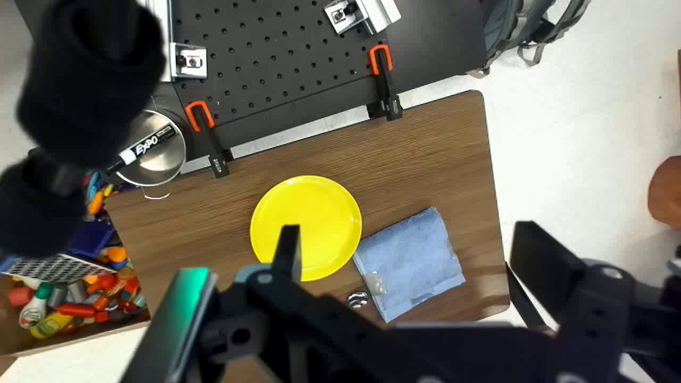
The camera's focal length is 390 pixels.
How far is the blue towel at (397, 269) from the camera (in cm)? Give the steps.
True size: about 17.0 cm
Edge pixels: (367, 284), (450, 244)
Size in the image = sqrt((450 - 367)^2 + (284 - 244)^2) = 92 px
Distance = focal length * true size / size in the image = 390 * 17.0 / 92 = 72.1 cm
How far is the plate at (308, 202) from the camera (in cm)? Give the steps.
True size: about 18.6 cm
Edge pixels: (258, 203), (356, 248)
Size in the image = sqrt((356 - 258)^2 + (248 - 203)^2) = 108 px
Distance = focal length * true size / size in the image = 390 * 18.6 / 108 = 67.2 cm
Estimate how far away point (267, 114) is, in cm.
57.7
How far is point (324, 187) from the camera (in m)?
0.65
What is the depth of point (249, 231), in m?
0.65
